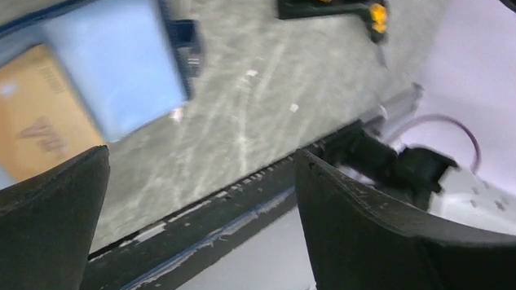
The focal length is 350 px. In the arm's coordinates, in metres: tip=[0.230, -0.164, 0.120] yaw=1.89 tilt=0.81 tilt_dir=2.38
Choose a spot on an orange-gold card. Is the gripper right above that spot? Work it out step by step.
Orange-gold card: pixel (24, 120)
Where the gripper would land: (95, 80)
Error right in the image: about -0.045 m
Error up in the image: about -0.007 m
Image right, in the arm's axes = (cos(yaw), sin(yaw)) = (cos(1.89), sin(1.89)) = (-0.314, 0.949)
Image up, in the arm's axes = (-sin(yaw), cos(yaw)) = (-0.949, -0.314)
Move = error right * image right + error up * image up = -0.045 * (-0.314, 0.949) + (-0.007) * (-0.949, -0.314) = (0.021, -0.041) m
Goal = tip + move = (0.230, -0.164) + (0.021, -0.041) = (0.251, -0.205) m
Distance to move = sqrt(0.021^2 + (-0.041)^2) = 0.046 m
Lined up (within 0.02 m)? 0.046 >= 0.02, so no
